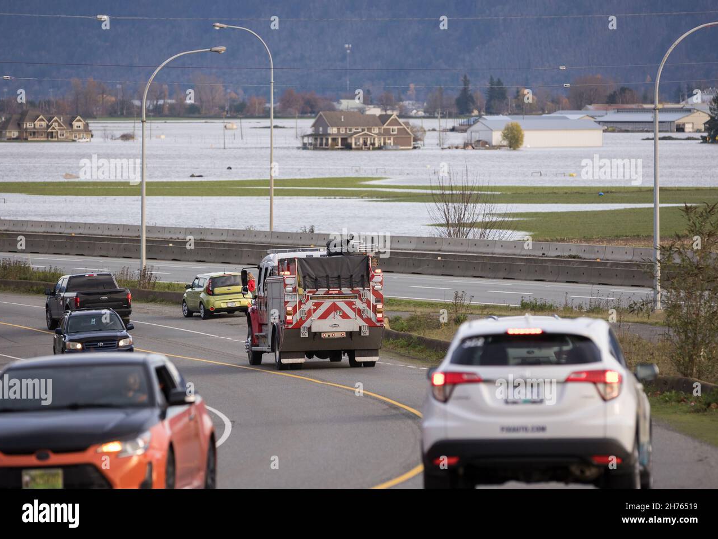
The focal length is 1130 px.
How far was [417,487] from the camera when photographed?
11.7 m

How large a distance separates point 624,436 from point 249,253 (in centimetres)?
4643

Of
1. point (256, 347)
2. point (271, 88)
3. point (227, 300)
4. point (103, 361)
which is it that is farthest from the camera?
point (271, 88)

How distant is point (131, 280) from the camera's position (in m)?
47.7

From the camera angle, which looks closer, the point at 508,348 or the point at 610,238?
the point at 508,348

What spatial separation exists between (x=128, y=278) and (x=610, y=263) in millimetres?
20277

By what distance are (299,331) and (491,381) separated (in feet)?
46.9

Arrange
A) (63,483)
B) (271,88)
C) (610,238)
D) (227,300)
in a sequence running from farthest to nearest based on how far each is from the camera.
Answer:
1. (610,238)
2. (271,88)
3. (227,300)
4. (63,483)

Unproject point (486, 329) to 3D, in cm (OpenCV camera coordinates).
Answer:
(115, 54, 1022)

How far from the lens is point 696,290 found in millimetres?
19949

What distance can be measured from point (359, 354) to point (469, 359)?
48.1 ft

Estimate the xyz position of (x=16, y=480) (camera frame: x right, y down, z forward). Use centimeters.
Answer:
(-270, 166, 893)

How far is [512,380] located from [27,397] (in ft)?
14.8

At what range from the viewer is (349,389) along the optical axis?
21.4 m

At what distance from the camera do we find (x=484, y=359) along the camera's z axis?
33.0 ft

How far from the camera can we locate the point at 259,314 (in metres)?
25.7

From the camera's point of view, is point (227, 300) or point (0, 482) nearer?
point (0, 482)

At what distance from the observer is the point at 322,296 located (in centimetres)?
2373

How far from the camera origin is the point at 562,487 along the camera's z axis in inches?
467

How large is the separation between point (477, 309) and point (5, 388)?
25.4 meters

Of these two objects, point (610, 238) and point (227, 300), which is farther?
point (610, 238)

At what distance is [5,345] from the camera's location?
1203 inches

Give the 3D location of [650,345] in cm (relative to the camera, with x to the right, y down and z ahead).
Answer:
(616, 161, 2398)
